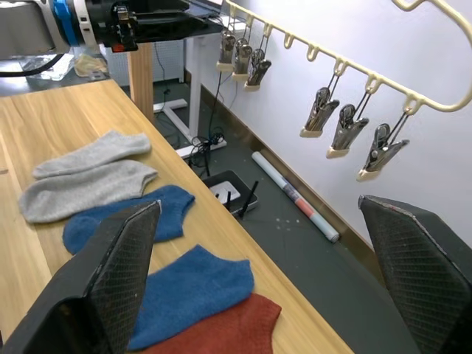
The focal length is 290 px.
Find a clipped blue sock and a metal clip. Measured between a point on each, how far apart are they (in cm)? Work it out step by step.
Clipped blue sock: at (202, 284), depth: about 35.2 cm
Metal clip: at (384, 150), depth: about 31.9 cm
Gap across the image: about 26.1 cm
Depth gap = 35.2 - 31.9 = 3.3 cm
Straight-line distance = sqrt(gap across the image^2 + depth gap^2) = sqrt(26.1^2 + 3.3^2) = 26.3 cm
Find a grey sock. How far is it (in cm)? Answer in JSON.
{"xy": [113, 147], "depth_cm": 50.5}
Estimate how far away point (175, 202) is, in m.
0.435
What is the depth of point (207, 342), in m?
0.305
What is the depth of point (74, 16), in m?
0.284
